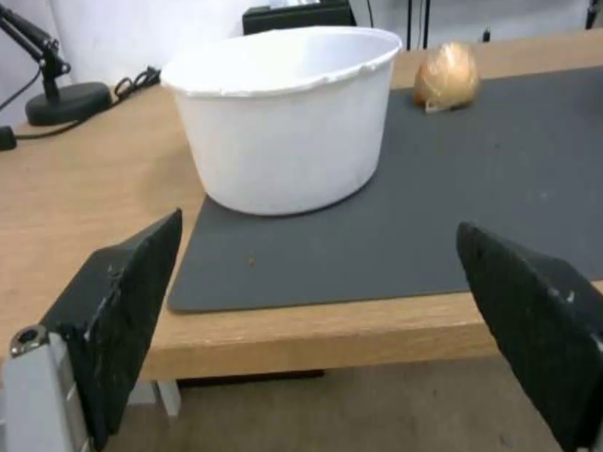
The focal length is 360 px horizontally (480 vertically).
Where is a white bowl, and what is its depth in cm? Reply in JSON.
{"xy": [282, 108], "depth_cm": 26.7}
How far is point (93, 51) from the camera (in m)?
0.80
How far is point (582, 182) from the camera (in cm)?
32.4
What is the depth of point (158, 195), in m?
0.39
